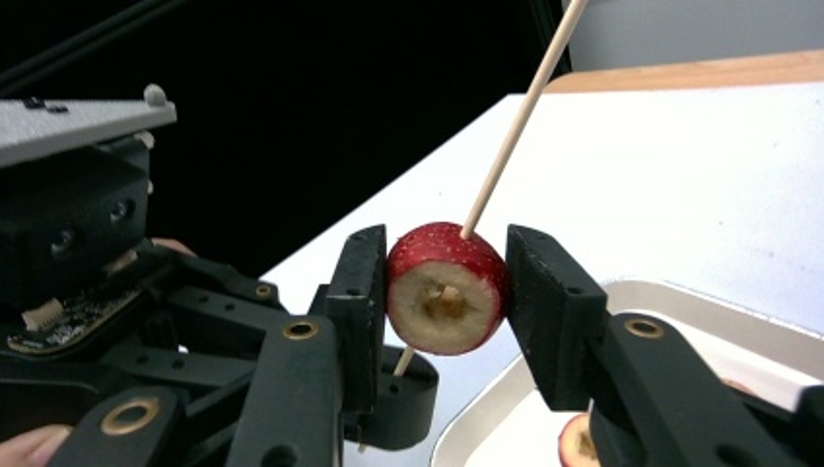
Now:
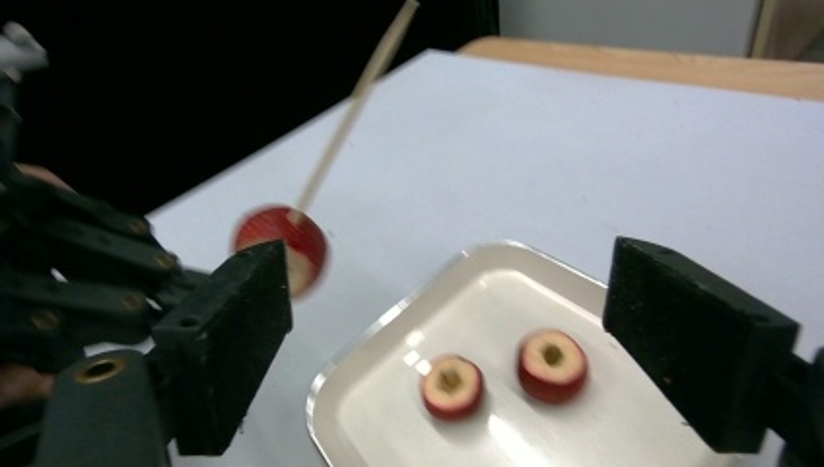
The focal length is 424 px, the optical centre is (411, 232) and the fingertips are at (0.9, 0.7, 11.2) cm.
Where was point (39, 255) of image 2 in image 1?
[166, 328]
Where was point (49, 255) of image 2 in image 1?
[176, 328]
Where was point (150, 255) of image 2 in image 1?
[275, 320]
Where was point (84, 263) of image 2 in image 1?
[209, 335]
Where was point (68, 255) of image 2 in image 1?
[194, 326]
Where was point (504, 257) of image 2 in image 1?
[631, 293]
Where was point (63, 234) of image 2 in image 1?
[188, 302]
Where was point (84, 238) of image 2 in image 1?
[209, 305]
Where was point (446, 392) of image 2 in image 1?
[587, 456]
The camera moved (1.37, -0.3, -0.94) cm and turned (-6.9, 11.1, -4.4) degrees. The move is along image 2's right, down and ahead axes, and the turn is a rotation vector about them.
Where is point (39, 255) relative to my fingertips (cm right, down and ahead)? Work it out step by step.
In image 1: (166, 328)
Lens distortion: too large to triangulate
Depth by eye ≈ 14.9 cm
Right of the camera = (x - centre x) · depth / focal length = (39 - 411) · 14.9 / 424 = -13.1 cm
Down from the camera = (y - centre y) · depth / focal length = (255 - 232) · 14.9 / 424 = 0.8 cm
From the fingertips = (right, down, depth) - fingertips = (-13.1, 0.8, 14.9) - (0.9, 0.7, 11.2) = (-14.0, 0.1, 3.7) cm
Between the fingers? no
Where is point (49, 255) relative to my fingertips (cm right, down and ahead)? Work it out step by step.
In image 1: (176, 328)
Lens distortion: small, but the point shifts too little to triangulate reliably
Depth by eye ≈ 15.2 cm
Right of the camera = (x - centre x) · depth / focal length = (49 - 411) · 15.2 / 424 = -13.0 cm
Down from the camera = (y - centre y) · depth / focal length = (255 - 232) · 15.2 / 424 = 0.8 cm
From the fingertips = (right, down, depth) - fingertips = (-13.0, 0.8, 15.2) - (0.9, 0.7, 11.2) = (-13.9, 0.1, 4.0) cm
Between the fingers? no
